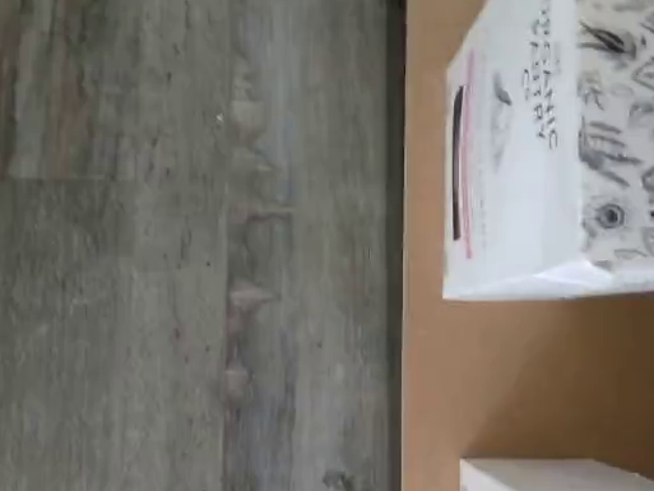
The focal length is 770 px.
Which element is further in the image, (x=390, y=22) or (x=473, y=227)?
(x=390, y=22)

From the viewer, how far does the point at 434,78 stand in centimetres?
39.7

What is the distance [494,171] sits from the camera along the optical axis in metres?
0.285

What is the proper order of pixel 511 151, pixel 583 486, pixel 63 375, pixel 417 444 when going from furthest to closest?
pixel 63 375 > pixel 417 444 > pixel 583 486 > pixel 511 151

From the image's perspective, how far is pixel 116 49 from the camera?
45.8cm

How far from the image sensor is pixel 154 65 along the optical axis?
458mm

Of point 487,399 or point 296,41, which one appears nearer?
point 487,399

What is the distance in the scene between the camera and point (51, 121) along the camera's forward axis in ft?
1.473

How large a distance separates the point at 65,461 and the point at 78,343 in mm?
64

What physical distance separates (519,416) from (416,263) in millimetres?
89

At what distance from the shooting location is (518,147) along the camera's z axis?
255mm

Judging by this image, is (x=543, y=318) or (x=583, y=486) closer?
(x=583, y=486)

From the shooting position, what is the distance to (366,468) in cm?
43.9

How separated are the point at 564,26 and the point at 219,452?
0.308m

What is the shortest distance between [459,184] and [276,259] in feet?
0.476

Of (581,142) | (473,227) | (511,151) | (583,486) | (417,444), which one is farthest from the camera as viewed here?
(417,444)

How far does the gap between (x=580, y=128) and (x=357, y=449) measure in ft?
0.923

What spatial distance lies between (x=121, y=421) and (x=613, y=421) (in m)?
0.260

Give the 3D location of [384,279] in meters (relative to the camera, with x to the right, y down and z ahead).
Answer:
(0.034, 0.020, 0.453)

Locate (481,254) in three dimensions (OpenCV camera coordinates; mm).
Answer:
(61, 4, 304)

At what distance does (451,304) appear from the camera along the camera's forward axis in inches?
15.03

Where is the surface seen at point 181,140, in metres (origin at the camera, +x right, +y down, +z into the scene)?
(-0.086, -0.062, 0.453)

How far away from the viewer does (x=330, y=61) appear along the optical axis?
466 mm
